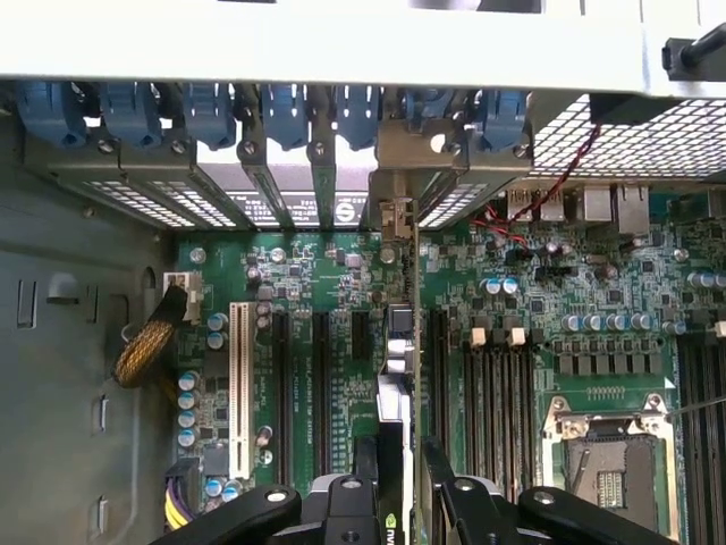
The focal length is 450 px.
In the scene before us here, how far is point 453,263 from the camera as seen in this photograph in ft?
0.805

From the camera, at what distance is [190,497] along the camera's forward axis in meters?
0.207

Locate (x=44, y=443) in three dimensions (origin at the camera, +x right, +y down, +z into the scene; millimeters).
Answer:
(-99, 51, 137)

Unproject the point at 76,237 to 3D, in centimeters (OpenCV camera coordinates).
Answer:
(-10.0, -1.4, 15.4)

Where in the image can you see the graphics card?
(391,399)

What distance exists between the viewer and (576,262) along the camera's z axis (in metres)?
0.250

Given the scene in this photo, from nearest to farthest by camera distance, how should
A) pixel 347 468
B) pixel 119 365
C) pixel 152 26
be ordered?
pixel 152 26, pixel 119 365, pixel 347 468

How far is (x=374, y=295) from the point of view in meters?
0.240

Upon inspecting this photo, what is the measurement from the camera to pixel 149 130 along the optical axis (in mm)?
118

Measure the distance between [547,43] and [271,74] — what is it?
59 millimetres

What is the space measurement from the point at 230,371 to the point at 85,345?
0.076 metres

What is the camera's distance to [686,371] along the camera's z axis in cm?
24.8

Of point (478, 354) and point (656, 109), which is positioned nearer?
point (656, 109)

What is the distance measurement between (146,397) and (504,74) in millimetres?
200

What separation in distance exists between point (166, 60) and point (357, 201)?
105mm

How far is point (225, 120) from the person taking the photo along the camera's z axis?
4.68 inches

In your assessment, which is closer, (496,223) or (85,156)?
(85,156)

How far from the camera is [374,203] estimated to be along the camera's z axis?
0.596 feet
